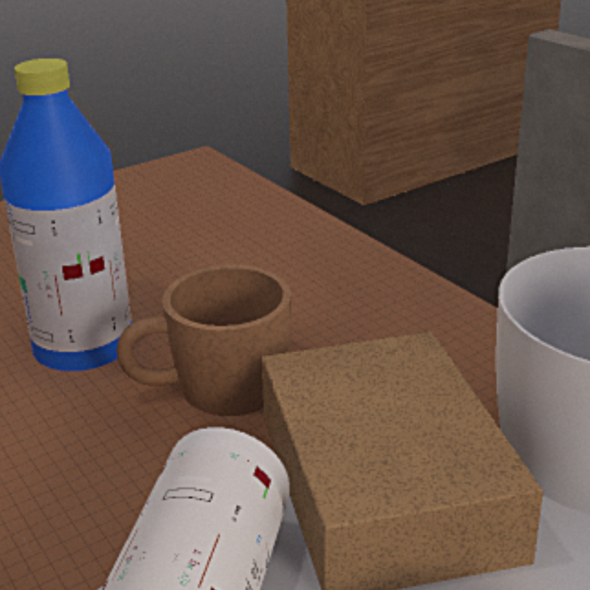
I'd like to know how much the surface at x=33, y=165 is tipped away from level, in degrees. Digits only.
61
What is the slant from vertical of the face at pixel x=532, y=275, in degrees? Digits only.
1
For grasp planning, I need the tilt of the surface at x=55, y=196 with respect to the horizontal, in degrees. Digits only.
90
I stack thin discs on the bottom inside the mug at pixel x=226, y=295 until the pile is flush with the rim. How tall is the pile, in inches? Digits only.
2.3
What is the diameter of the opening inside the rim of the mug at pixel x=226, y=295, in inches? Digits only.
2.6
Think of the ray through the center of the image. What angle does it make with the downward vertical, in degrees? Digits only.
60
